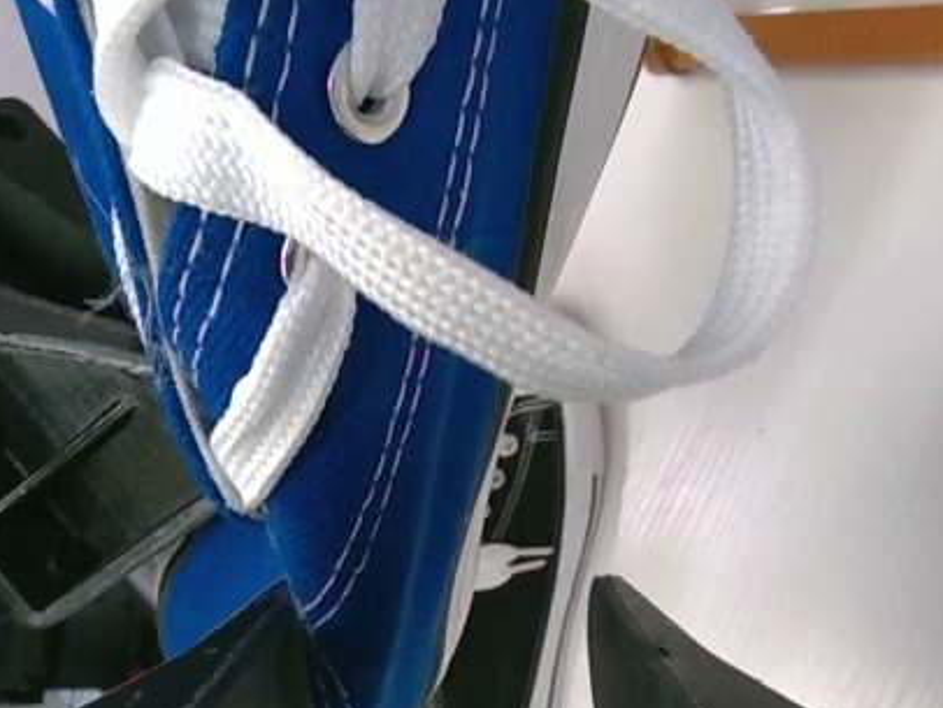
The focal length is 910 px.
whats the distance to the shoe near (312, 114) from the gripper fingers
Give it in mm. It measures 84 mm.
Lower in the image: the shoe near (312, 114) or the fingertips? In the image, the fingertips appear lower than the shoe near (312, 114).
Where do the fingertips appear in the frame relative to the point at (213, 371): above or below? In the frame, the fingertips are below the point at (213, 371).
